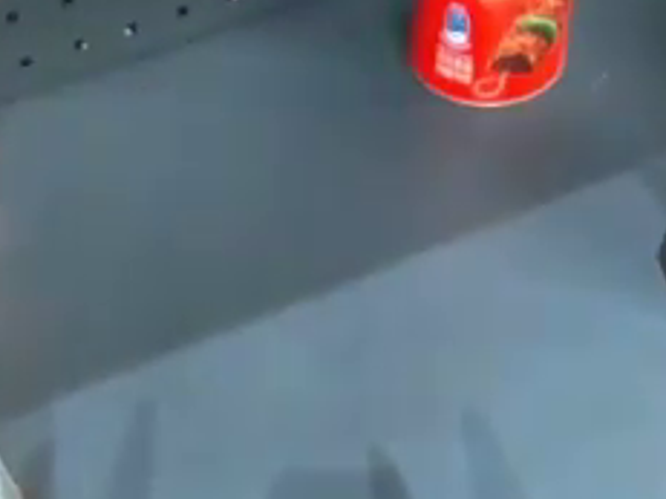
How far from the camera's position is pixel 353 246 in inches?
14.31

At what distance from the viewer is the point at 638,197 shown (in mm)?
385

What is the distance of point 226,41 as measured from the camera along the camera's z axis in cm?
44.1

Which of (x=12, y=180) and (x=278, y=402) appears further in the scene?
(x=12, y=180)

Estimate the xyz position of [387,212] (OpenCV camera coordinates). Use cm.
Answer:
(2.1, -1.5, 37.5)

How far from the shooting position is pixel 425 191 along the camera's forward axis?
38.2 cm

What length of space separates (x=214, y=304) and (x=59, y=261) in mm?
65

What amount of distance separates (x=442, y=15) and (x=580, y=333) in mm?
135

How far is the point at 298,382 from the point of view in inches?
12.78

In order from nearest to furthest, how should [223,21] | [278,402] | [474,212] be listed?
[278,402] → [474,212] → [223,21]

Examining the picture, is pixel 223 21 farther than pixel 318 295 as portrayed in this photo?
Yes

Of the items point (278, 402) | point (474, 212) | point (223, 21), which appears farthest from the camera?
point (223, 21)

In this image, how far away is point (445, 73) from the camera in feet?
1.32

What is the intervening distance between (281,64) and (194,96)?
4.2 cm

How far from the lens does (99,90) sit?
42.1cm

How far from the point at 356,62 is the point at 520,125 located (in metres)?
0.08

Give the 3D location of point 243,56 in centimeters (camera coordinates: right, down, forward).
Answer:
(-4.1, -8.8, 43.5)

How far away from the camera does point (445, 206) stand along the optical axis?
37.8 centimetres

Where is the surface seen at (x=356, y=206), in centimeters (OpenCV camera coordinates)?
(0.9, -1.7, 37.7)

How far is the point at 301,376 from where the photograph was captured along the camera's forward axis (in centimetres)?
32.6

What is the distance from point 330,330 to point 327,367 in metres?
0.02

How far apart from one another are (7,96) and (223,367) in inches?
6.88
